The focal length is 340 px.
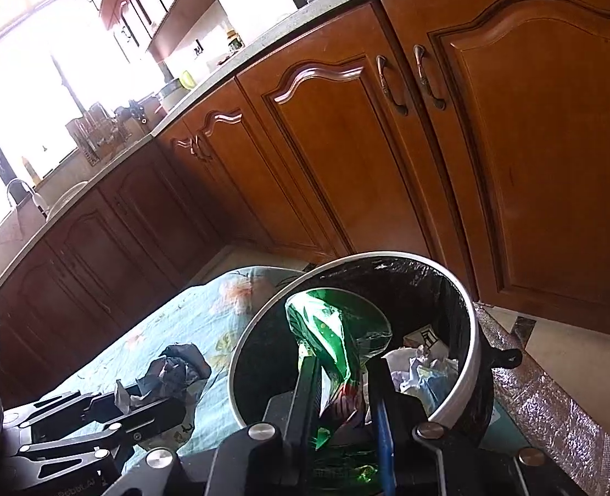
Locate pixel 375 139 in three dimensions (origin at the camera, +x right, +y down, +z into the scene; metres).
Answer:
(0.132, -0.214, 0.627)

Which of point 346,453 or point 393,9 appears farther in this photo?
point 393,9

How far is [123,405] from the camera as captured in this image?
175 millimetres

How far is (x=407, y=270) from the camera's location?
0.949ft

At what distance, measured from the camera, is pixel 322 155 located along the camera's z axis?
777mm

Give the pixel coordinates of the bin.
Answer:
[466,343]

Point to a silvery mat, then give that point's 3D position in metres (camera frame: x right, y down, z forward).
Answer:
(548, 408), at (0.331, 0.216, 0.335)

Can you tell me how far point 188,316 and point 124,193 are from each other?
125.6 cm

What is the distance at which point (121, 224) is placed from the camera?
144.8 cm

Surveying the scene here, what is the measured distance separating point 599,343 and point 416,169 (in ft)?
1.780

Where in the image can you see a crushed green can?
(334, 337)

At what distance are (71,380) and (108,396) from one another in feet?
1.689

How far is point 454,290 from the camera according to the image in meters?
0.240

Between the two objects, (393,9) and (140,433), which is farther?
(393,9)

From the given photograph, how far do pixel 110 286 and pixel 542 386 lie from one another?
1676 mm

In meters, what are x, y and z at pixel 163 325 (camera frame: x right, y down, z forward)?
(-0.218, 0.114, 0.477)

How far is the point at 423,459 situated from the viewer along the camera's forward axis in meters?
0.066

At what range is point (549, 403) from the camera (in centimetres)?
33.9

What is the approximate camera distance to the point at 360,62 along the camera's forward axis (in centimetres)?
51.9

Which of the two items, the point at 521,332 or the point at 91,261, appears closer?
the point at 521,332
